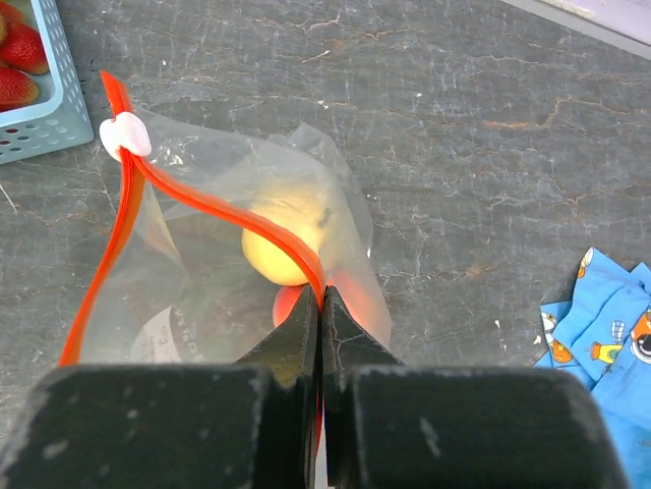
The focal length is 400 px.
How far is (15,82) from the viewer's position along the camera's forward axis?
13.44 inches

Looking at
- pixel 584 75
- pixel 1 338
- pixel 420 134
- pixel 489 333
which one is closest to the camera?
pixel 1 338

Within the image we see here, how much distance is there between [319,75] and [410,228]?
0.188 m

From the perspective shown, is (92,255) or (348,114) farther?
(348,114)

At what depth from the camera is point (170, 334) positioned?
355 mm

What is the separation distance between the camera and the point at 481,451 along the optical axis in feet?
0.098

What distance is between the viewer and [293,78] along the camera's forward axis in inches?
16.34

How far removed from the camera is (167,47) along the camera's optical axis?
40.0 cm

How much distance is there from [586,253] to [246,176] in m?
0.375

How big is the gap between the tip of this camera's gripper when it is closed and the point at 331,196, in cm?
24.9

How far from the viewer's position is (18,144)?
32.9cm

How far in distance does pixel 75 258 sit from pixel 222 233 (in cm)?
13.0

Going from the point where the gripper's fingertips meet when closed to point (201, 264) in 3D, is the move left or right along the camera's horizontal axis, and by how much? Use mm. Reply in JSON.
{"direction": "left", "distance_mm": 113}

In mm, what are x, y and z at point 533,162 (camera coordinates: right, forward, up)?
(234, 443, 93)

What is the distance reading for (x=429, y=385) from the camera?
1.31 inches

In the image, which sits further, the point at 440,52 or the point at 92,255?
the point at 440,52

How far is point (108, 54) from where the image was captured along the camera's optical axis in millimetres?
389

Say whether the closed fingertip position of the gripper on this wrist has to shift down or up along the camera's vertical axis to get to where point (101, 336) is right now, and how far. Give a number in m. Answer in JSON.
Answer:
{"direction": "down", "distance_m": 0.063}

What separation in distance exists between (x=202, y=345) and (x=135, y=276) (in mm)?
88

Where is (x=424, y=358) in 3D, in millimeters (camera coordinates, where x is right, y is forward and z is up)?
(97, 386, -109)

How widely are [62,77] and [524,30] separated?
49.2cm

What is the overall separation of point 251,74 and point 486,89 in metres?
0.264

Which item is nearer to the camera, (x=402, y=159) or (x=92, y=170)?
(x=92, y=170)

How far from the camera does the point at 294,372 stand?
7.3cm

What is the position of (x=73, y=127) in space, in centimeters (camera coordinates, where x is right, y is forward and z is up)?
(-21.5, 33.6, 10.1)

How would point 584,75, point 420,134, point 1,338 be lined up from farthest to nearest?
1. point 584,75
2. point 420,134
3. point 1,338

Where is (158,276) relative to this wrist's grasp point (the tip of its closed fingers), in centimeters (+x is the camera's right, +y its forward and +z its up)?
(-15.1, 21.3, -1.1)
